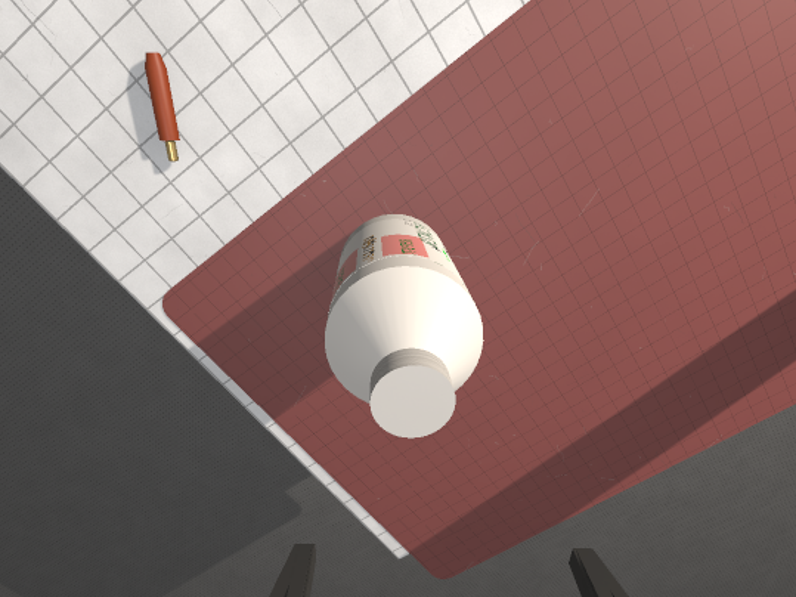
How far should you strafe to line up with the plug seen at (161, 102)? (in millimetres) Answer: left by 135
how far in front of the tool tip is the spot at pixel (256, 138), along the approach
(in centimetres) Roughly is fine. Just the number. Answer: 21
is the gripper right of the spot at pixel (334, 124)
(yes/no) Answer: yes
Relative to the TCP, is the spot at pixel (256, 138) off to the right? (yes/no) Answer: no
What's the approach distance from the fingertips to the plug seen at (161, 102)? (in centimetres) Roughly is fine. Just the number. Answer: 20
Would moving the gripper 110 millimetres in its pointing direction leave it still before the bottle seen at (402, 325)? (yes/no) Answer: no
